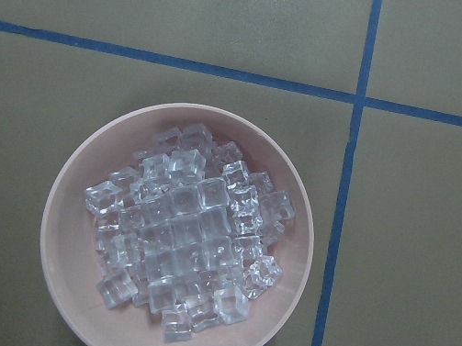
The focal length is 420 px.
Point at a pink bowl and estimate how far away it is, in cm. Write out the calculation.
Location: (124, 335)
Edges: (40, 240), (312, 240)
Apparent size = 312 - 40 = 272 px
Real size ~ 20.1 cm
Distance from the camera = focal length * real size / apparent size = 420 * 20.1 / 272 = 31.0 cm
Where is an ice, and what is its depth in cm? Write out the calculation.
Location: (232, 307)
Edges: (227, 288), (236, 321)
Apparent size = sqrt((236 - 227)**2 + (321 - 288)**2) = 34 px
Real size ~ 2.8 cm
Distance from the camera = focal length * real size / apparent size = 420 * 2.8 / 34 = 34.6 cm
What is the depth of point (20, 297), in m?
0.398
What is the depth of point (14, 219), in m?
0.405
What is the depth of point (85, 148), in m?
0.321
